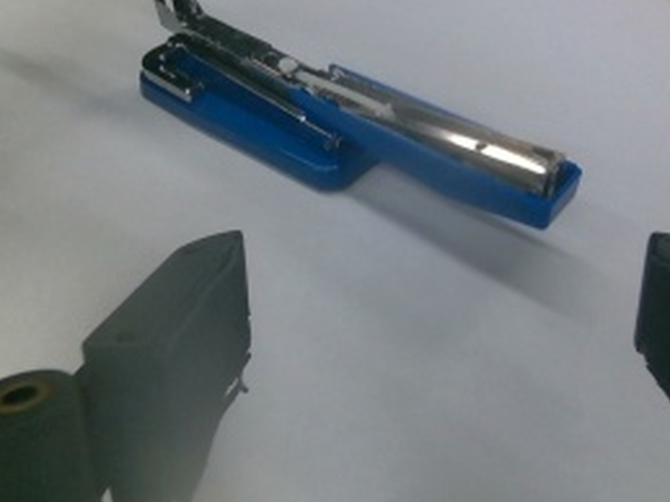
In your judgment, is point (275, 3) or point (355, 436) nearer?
point (355, 436)

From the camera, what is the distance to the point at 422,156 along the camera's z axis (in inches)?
7.52

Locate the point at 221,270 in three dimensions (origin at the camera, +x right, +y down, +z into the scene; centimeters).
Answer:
(-1.7, 0.3, 8.8)

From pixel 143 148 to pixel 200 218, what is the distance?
57mm

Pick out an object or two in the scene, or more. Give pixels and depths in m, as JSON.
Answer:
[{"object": "thin magazine", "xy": [477, 151], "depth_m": 0.180}]

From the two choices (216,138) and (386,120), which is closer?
(386,120)

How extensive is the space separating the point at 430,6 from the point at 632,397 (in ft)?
0.845

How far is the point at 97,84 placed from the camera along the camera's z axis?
29.5cm

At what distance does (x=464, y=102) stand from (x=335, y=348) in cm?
14.4

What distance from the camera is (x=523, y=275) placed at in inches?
7.49

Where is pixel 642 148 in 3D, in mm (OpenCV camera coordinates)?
(133, -44, 229)

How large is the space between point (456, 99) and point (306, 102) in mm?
82

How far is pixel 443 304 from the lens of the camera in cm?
18.6

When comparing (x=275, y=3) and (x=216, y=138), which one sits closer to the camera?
(x=216, y=138)

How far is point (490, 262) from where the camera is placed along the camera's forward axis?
0.642 ft

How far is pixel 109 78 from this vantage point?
297mm

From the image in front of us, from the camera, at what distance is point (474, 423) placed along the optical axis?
158 mm

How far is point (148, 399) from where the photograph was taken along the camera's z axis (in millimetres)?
70
